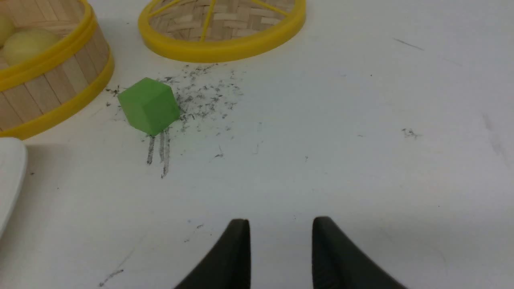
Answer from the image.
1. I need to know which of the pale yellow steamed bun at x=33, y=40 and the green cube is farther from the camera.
The pale yellow steamed bun.
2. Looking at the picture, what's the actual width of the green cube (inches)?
1.7 inches.
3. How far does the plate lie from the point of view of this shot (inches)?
10.7 inches.
